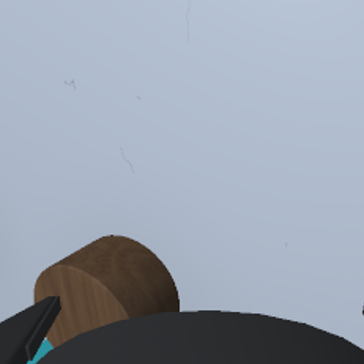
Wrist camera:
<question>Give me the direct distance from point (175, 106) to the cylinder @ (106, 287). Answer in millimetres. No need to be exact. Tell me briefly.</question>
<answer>I get 73 millimeters.</answer>
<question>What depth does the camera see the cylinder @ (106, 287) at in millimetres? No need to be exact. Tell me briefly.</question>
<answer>It's 164 millimeters away.</answer>
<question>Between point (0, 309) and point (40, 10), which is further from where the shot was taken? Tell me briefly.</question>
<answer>Point (0, 309) is more distant.</answer>
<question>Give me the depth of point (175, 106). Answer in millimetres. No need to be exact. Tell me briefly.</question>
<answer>Estimated at 171 millimeters.</answer>
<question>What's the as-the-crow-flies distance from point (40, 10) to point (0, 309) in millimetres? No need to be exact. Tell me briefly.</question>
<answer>I'd say 185 millimeters.</answer>
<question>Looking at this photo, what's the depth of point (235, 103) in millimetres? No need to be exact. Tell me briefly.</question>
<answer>Estimated at 159 millimeters.</answer>
